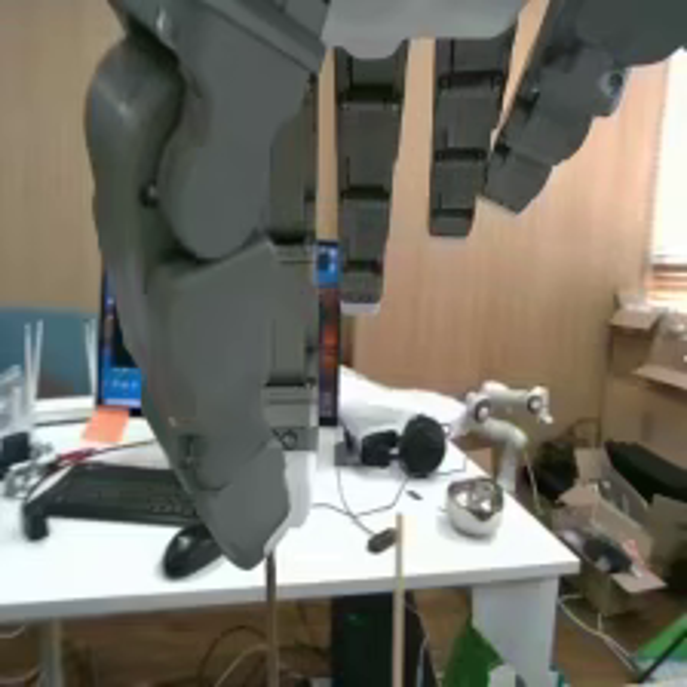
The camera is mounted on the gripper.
Operator: Give the depth of the surface at (433, 479) relative to the camera.
Robot: 0.99 metres
Operator: quick check: the surface at (670, 237) or the surface at (670, 596) closer to cam?
Robot: the surface at (670, 596)
Operator: does the surface at (654, 483) exceed 3 metres in distance from the camera
Robot: no
Operator: Camera-to-surface at (421, 369) range?
Robot: 2.69 metres
